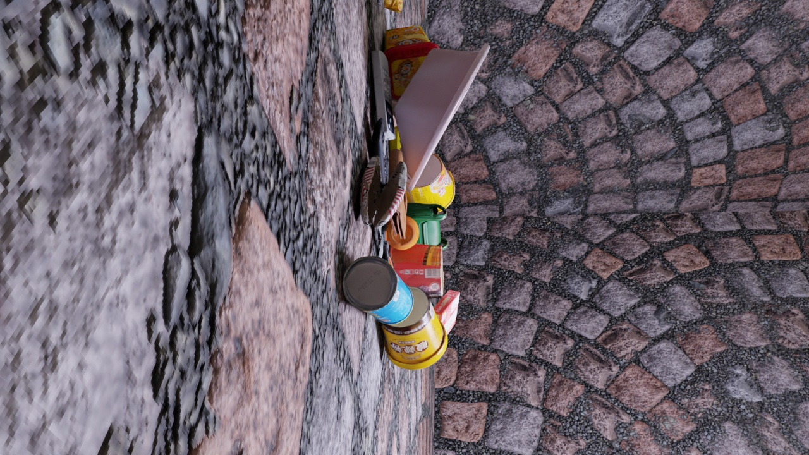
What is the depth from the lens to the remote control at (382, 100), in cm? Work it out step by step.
Edge pixels: (378, 50), (386, 140)
Real size across the line of sight ≈ 15.5 cm
Size in pixels = sqrt((386 - 378)^2 + (140 - 50)^2) = 90 px
Focal length ≈ 580 px
Depth = focal length * real size / size in pixels = 580 * 15.5 / 90 = 99.9 cm
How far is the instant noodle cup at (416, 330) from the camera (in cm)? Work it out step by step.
Edge pixels: (414, 287), (414, 369)
Real size across the line of sight ≈ 14.8 cm
Size in pixels = 369 - 287 = 82 px
Depth = focal length * real size / size in pixels = 580 * 14.8 / 82 = 104.7 cm
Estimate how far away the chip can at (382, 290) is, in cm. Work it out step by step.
Edge pixels: (351, 264), (405, 318)
Real size across the line of sight ≈ 10.8 cm
Size in pixels = sqrt((405 - 351)^2 + (318 - 264)^2) = 76 px
Depth = focal length * real size / size in pixels = 580 * 10.8 / 76 = 82.4 cm
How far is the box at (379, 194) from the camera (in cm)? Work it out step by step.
Edge pixels: (377, 157), (363, 221)
Real size across the line of sight ≈ 9.9 cm
Size in pixels = sqrt((377 - 363)^2 + (221 - 157)^2) = 66 px
Depth = focal length * real size / size in pixels = 580 * 9.9 / 66 = 87.0 cm
